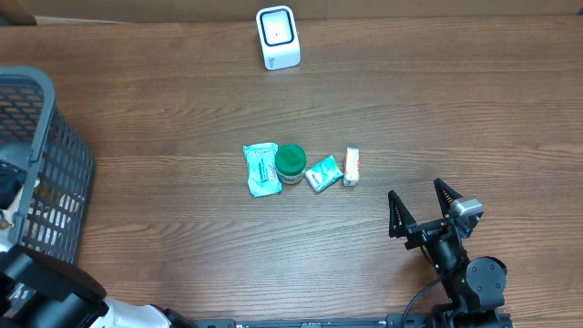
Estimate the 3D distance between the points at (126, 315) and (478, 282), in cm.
49.1
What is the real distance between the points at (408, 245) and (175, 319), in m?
0.413
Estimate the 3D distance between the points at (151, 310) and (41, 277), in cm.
28.0
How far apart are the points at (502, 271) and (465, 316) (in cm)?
10.6
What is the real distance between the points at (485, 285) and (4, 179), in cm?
75.2
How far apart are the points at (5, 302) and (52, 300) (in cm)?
4.9
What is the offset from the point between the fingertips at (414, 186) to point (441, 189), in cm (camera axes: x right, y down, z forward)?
5.1, 0.7, 1.1
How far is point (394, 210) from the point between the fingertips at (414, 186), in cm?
6.0
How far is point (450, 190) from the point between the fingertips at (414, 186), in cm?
6.1
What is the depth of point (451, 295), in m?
0.665
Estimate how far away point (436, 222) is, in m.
0.684
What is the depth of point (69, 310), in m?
0.448
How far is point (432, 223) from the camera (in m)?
0.682
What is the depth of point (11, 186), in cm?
66.8
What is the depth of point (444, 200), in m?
0.757
